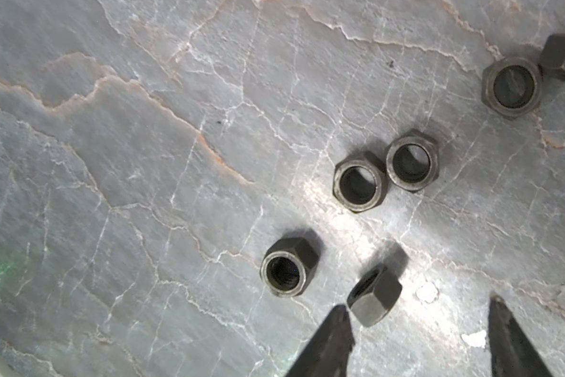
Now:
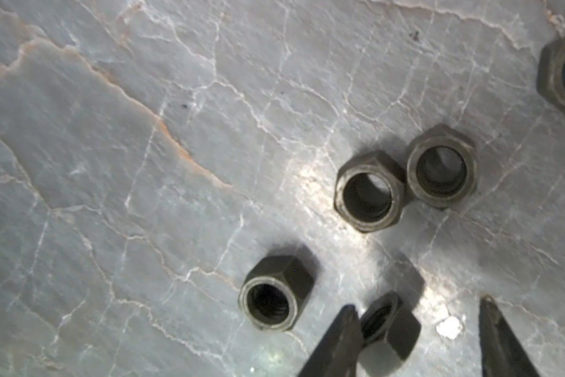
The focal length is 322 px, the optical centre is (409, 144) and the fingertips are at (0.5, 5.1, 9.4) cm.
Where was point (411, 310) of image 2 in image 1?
[396, 278]
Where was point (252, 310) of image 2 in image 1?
[270, 279]
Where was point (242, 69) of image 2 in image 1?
[263, 93]
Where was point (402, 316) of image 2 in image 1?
[386, 277]
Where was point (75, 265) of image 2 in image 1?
[128, 253]
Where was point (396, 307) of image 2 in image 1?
[382, 272]
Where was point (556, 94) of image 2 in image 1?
[491, 103]
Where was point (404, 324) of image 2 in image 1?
[388, 282]
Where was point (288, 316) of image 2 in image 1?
[299, 283]
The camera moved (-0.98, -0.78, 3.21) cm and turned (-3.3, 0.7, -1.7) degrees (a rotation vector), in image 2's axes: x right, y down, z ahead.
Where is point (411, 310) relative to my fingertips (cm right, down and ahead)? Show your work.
Match in image 1: (396, 278)
Lens distortion: small
With the camera's turn undone = (396, 278) rotated by (3.3, -0.7, 1.7) degrees = (389, 256)
Shift in y = 256 − 310 = -54 px
Pixels from centre = 256 − 144 = 112 px
Depth = (focal length × move down − pixels from centre × move ahead) / shift = (322 × (-0.78) − 112 × 3.21) / (-54) = (-251.16 − 359.52) / (-54) = -610.68 / (-54) = 11.3 cm
Right of the camera ≈ 0.1 cm
Down from the camera ≈ 5.4 cm
From the fingertips = (right, down, depth) − fingertips = (0.1, 5.4, 11.3) − (0.5, 5.1, 9.4) = (-0.4, 0.3, 1.9) cm
Would closing now pinch that exact spot? no
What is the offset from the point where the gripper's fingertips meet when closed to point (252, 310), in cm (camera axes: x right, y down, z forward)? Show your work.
Match in image 1: (270, 279)
Lens distortion: small
With the camera's turn undone = (270, 279) rotated by (3.3, -0.7, 1.7) degrees = (265, 254)
Shift in y = 254 − 310 = -56 px
Pixels from centre = 254 − 144 = 110 px
Depth = (focal length × move down − pixels from centre × move ahead) / shift = (322 × (-0.78) − 110 × 3.21) / (-56) = (-251.16 − 353.1) / (-56) = -604.26 / (-56) = 10.8 cm
Right of the camera ≈ -5.3 cm
Down from the camera ≈ 5.2 cm
From the fingertips = (right, down, depth) − fingertips = (-5.3, 5.2, 10.8) − (0.5, 5.1, 9.4) = (-5.8, 0.1, 1.4) cm
Would closing now pinch that exact spot? no
